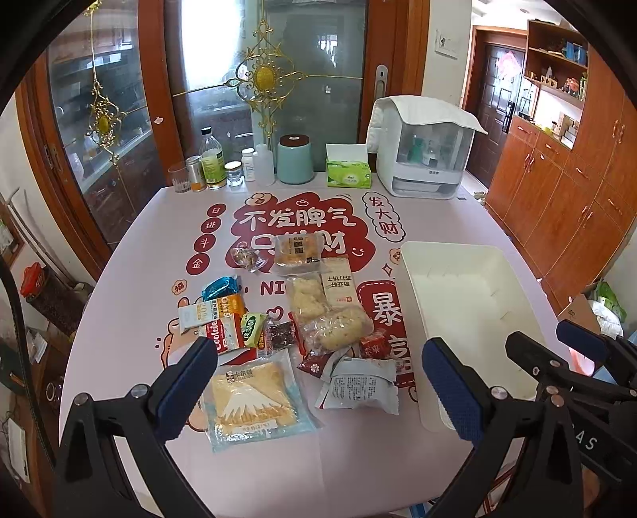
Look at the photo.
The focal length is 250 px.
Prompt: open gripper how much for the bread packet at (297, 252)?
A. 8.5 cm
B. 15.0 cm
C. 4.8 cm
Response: A

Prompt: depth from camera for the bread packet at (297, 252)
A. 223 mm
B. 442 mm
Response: B

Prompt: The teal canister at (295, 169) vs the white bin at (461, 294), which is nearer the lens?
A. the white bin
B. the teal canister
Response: A

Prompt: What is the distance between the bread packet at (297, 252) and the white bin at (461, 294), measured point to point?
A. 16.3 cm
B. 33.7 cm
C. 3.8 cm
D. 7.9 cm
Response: B

